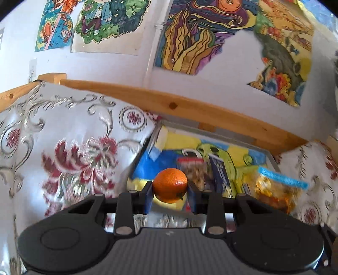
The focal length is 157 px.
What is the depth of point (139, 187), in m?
0.24
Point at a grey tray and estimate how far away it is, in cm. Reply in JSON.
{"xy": [213, 135], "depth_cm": 43.2}
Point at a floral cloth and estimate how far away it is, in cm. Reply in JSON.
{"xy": [63, 148], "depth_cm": 22.8}
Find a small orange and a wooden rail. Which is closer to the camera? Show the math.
Small orange: pixel (170, 185), depth: about 13.6 cm
Wooden rail: pixel (211, 111), depth: about 40.8 cm
Compare the depths: 13.6 < 40.8
Closer to the camera: small orange
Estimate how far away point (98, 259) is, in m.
0.04
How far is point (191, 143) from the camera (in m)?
0.42
